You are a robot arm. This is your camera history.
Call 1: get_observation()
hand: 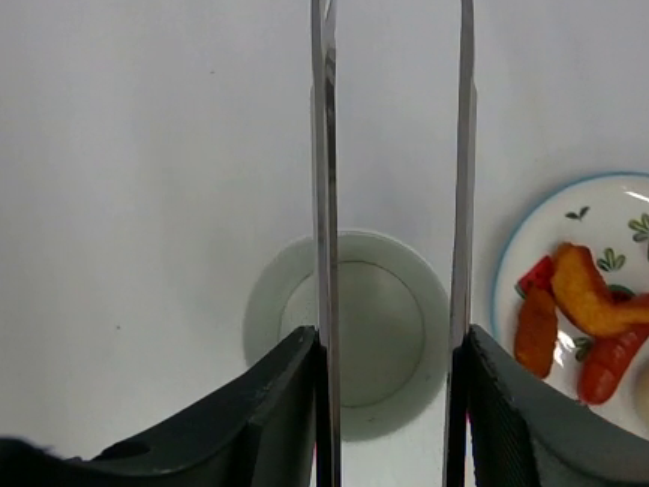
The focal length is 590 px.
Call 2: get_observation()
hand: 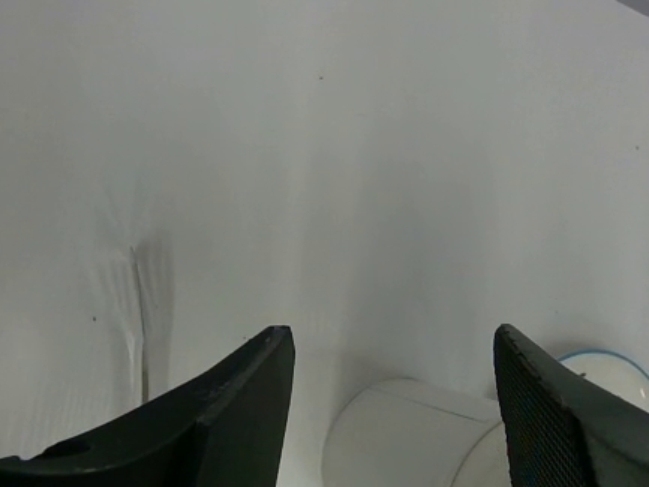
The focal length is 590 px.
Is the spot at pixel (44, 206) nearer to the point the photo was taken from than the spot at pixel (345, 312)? yep
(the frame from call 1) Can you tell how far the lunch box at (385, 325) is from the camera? around 16.5 in
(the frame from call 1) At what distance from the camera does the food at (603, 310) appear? around 14.9 in
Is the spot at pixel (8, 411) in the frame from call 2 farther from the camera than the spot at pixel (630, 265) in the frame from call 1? nope
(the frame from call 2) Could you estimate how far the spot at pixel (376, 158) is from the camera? around 15.7 in
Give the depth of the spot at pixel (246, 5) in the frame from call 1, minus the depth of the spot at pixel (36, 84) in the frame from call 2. 5.6 in
